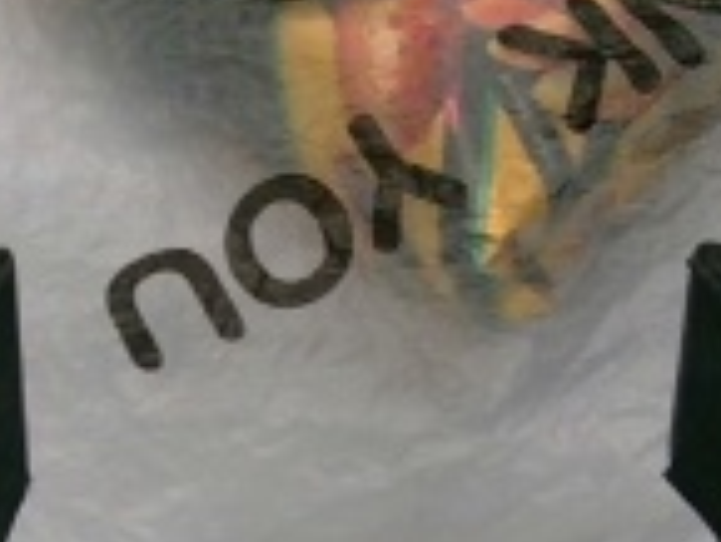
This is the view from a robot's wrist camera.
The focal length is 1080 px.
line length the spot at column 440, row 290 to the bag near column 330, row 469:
1.7in
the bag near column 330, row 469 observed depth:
8.6in
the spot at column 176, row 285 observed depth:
9.0in
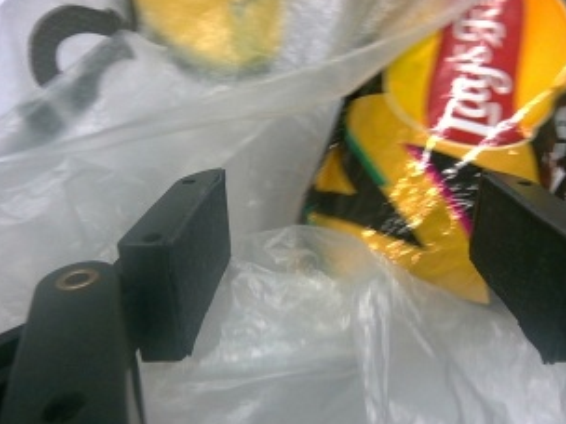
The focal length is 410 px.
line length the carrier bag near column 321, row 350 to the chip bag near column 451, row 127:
3.8in
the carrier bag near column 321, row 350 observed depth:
6.0in
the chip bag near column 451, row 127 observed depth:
5.4in
